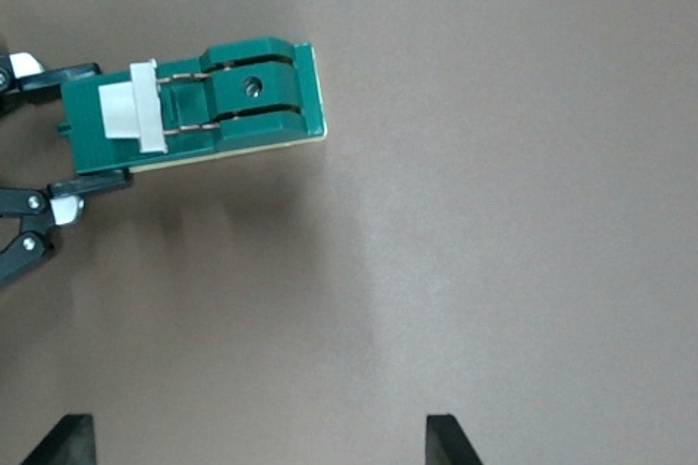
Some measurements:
Query: What's the remaining forward stroke to the switch seen at (245, 104)? Roughly is fine. Tell me briefly.
Result: 94 millimeters from the fingertips.
Query: From the wrist camera, does the switch seen at (245, 104) show up left or right of the gripper? Tell me briefly.
Result: Left, no doubt.
Query: Identify whether the end effector should move up or down in the wrist image to point at the switch seen at (245, 104). Answer in a sentence.
Result: Shift up.
